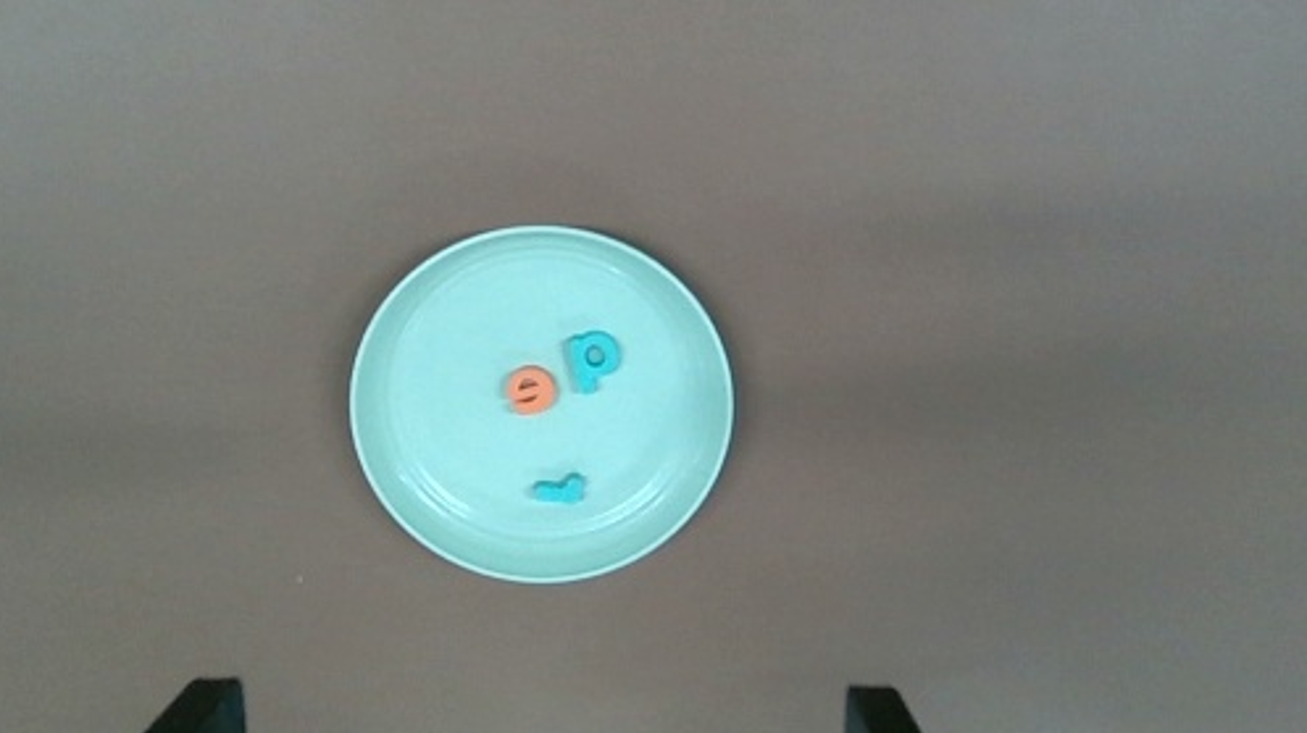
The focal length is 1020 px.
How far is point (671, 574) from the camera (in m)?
0.587
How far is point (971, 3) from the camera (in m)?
0.502
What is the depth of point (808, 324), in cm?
54.7
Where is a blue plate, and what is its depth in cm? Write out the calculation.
Location: (543, 379)
Endpoints: (351, 404), (732, 404)
Apparent size = 732 − 351 = 381 px
Real size ≈ 19.8 cm
Depth = focal length × real size ÷ apparent size = 1020 × 19.8 ÷ 381 = 53.0 cm
